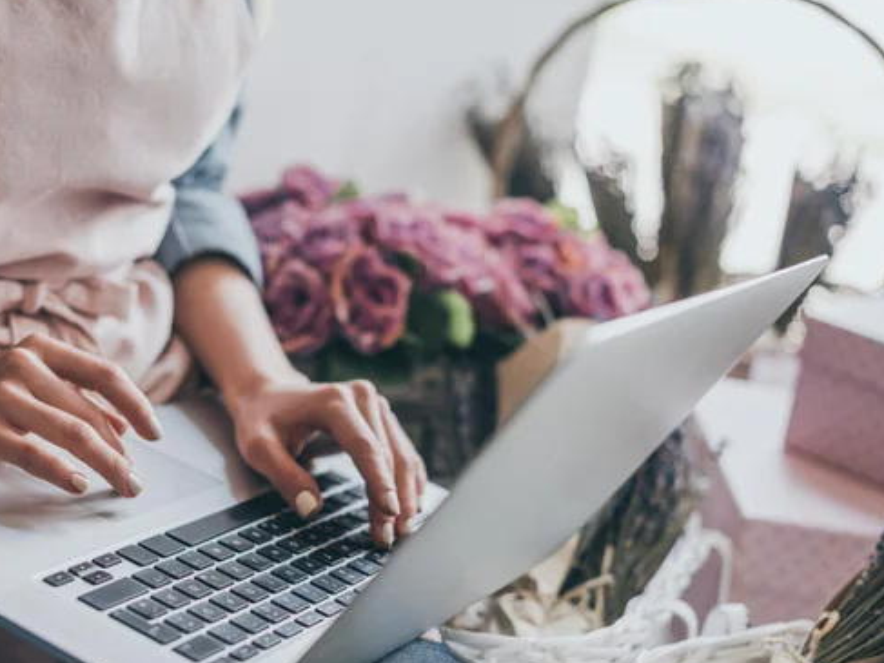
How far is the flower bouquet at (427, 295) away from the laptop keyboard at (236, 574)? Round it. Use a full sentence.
The segment joining the flower bouquet at (427, 295) and the laptop keyboard at (236, 574) has a length of 42 centimeters.
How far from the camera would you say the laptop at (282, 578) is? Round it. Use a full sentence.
The depth of the laptop at (282, 578) is 89 centimeters.
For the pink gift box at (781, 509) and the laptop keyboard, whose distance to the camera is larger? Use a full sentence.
Checking the pink gift box at (781, 509) against the laptop keyboard, the farther from the camera turns out to be the pink gift box.
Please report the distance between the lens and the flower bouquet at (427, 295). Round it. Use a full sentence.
The distance from the camera to the flower bouquet at (427, 295) is 126 centimeters.
